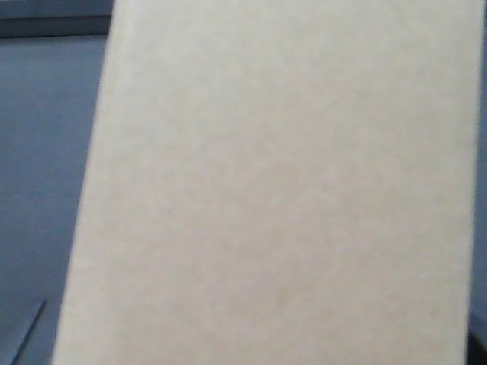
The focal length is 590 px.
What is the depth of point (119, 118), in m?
0.085
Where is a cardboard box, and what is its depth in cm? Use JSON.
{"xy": [293, 147], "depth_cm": 8.3}
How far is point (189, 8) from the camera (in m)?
0.087
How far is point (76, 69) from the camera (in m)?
1.114
